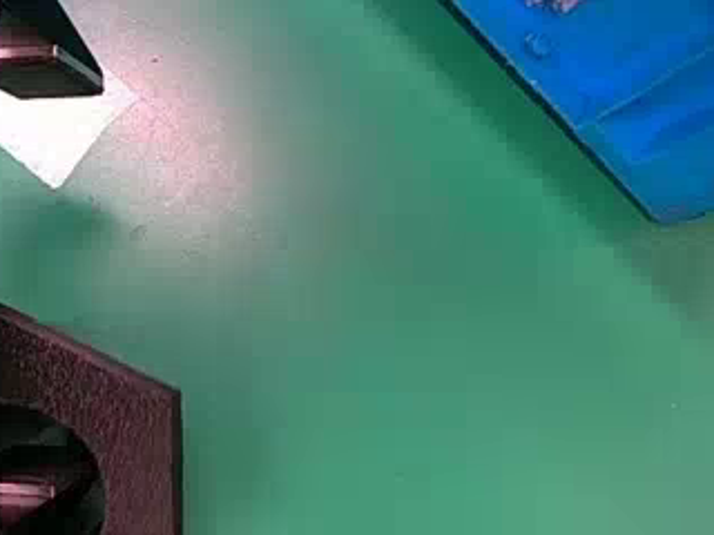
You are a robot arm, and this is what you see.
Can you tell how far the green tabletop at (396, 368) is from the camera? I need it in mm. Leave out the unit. 199
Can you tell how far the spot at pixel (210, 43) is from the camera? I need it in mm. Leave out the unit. 199
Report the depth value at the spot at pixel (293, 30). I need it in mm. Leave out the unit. 215
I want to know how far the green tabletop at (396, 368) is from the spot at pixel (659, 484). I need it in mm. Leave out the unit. 151
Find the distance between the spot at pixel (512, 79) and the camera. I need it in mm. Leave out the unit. 260
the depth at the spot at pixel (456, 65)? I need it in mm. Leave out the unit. 247
